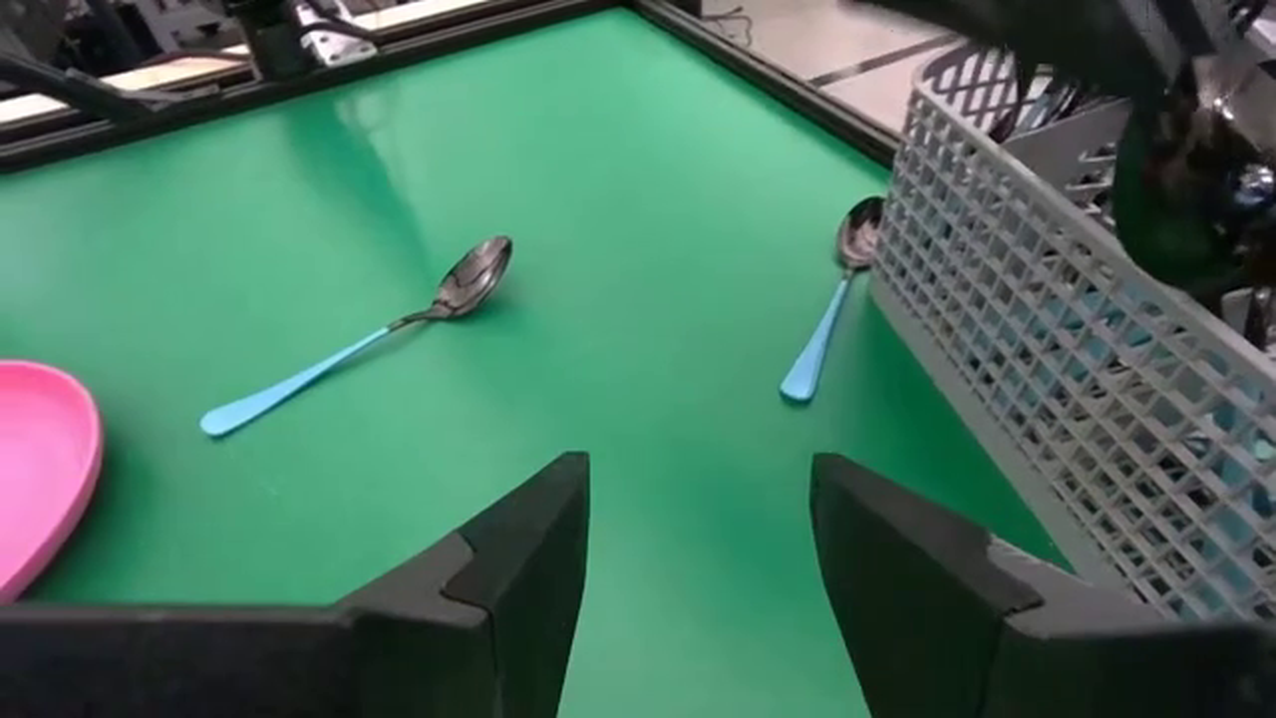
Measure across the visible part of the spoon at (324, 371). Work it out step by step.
Physical size ≈ 19.0 cm
Opposite edges: (220, 436), (512, 255)
Size in pixels = √((512 - 220)² + (436 - 255)²) = 344 px
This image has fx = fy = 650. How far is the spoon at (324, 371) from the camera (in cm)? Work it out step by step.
Depth = focal length · physical size / size in pixels = 650 · 19.0 / 344 = 35.9 cm
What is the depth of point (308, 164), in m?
0.540
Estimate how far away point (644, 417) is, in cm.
34.3
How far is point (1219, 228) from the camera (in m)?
0.179
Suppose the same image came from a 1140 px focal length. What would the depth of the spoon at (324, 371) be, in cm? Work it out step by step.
Depth = focal length · physical size / size in pixels = 1140 · 19.0 / 344 = 63.0 cm
